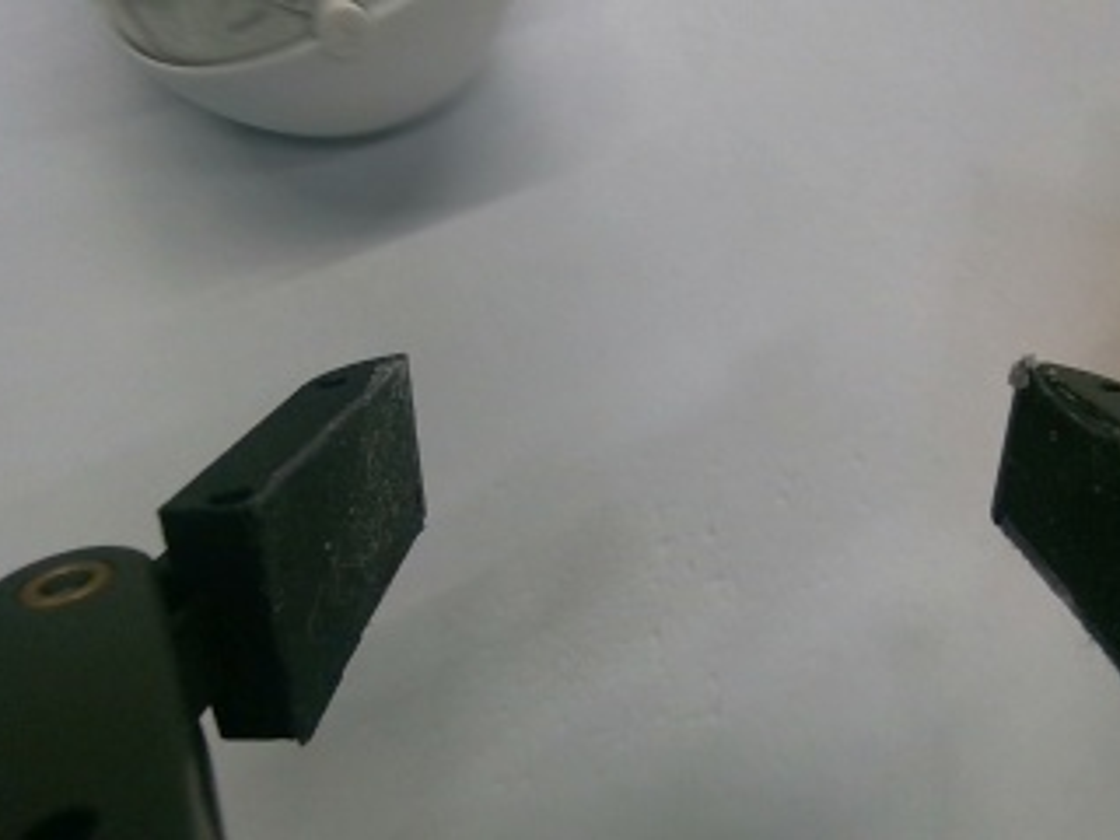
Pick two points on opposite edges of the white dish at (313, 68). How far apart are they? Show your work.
Actual span ≈ 6.1 cm
Edge pixels: (148, 68), (477, 68)
Span in pixels = 477 − 148 = 329 px
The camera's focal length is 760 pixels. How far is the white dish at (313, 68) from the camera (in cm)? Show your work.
Depth = focal length × actual span / span in pixels = 760 × 6.1 / 329 = 14.1 cm
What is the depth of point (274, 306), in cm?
16.1
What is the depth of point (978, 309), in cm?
18.2
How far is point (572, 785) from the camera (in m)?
0.126
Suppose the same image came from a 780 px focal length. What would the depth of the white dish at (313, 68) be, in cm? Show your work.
Depth = focal length × actual span / span in pixels = 780 × 6.1 / 329 = 14.5 cm
